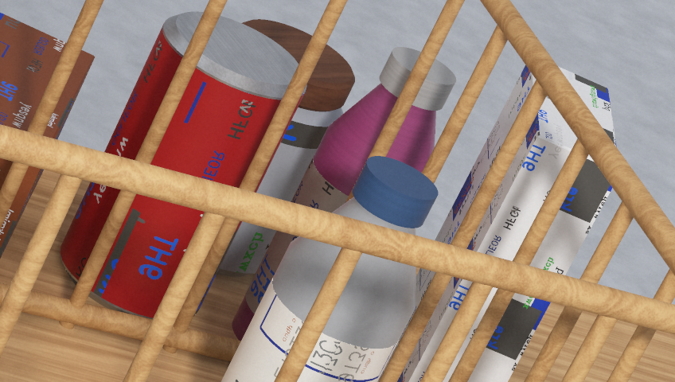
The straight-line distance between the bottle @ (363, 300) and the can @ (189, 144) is 0.15 m.
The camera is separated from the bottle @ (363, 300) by 1.13 m.
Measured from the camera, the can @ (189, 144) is 1.24 m away.
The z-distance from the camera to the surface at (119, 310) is 1.27 m.
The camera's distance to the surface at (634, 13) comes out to 5.07 m.
